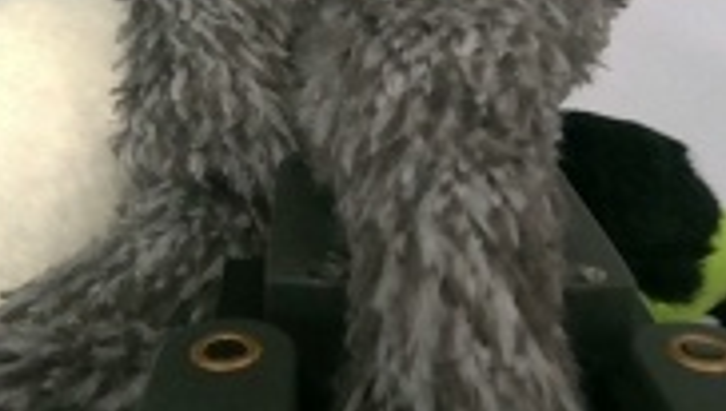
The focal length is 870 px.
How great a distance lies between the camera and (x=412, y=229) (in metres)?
0.07

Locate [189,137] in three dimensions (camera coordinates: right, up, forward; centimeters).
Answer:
(-2.0, 0.8, 9.9)

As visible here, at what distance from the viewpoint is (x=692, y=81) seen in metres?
0.22

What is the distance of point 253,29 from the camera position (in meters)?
0.10

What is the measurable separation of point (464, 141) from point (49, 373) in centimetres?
4.9

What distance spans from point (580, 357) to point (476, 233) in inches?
0.62

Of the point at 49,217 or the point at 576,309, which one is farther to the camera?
the point at 49,217

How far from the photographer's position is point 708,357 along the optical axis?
0.248 ft

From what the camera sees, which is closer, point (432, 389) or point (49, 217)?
point (432, 389)

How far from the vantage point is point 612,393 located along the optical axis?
7.5cm

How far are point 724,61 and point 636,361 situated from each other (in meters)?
0.17

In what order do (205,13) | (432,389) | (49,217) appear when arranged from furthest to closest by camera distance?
(49,217), (205,13), (432,389)

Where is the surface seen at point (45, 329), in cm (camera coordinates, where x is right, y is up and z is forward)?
(-3.4, -1.3, 9.3)

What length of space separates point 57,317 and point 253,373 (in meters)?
0.03

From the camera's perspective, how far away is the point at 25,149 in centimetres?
12.9

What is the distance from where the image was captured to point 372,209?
77 mm

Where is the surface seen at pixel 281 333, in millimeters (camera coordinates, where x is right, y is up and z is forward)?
(-7, -11, 76)

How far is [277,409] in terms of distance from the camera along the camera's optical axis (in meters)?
0.07

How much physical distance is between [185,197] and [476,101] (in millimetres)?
38

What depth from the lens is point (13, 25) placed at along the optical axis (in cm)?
13.8

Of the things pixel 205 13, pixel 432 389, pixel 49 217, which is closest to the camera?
pixel 432 389
